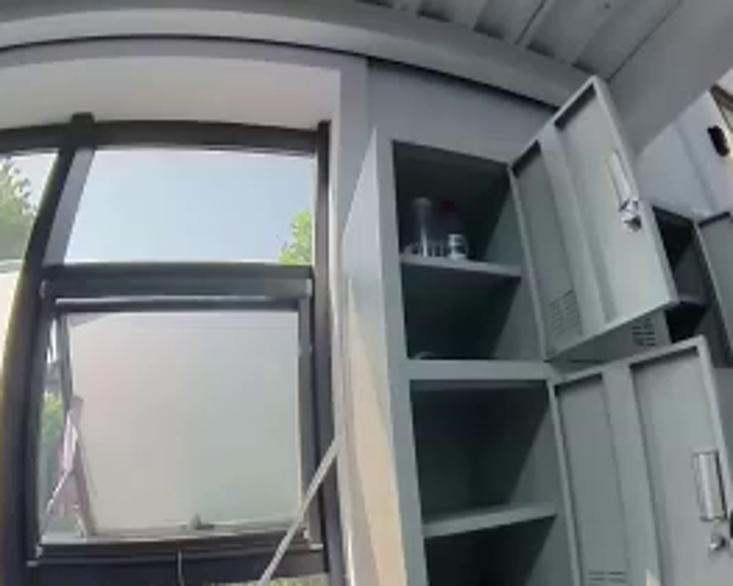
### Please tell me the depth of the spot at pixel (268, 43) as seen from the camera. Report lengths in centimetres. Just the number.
152.0

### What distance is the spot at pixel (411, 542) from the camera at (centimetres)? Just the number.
48.9

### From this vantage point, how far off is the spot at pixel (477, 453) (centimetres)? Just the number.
88.4

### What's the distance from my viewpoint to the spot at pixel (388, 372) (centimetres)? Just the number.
59.4

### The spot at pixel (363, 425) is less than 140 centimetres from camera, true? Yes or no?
Yes

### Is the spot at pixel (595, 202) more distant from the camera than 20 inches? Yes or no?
Yes

